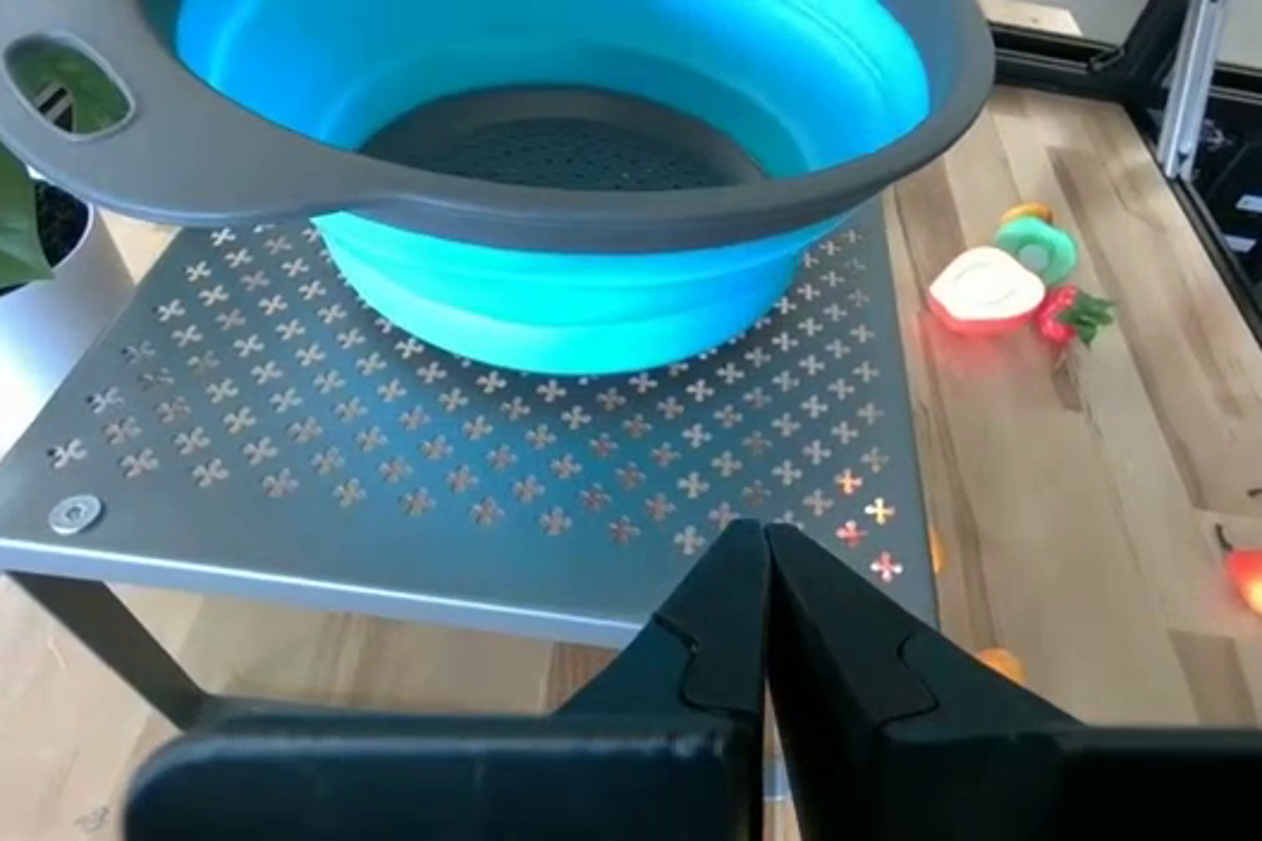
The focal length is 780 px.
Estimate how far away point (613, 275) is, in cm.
15.7
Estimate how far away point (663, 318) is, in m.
0.187
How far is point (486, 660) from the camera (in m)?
0.310
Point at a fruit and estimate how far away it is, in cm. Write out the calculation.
Location: (988, 290)
Endpoints: (953, 262), (1017, 327)
Size in pixels = √((1017 − 953)² + (327 − 262)²) = 91 px
Actual size ≈ 5.5 cm
Depth = focal length × actual size ÷ size in pixels = 780 × 5.5 ÷ 91 = 47.1 cm
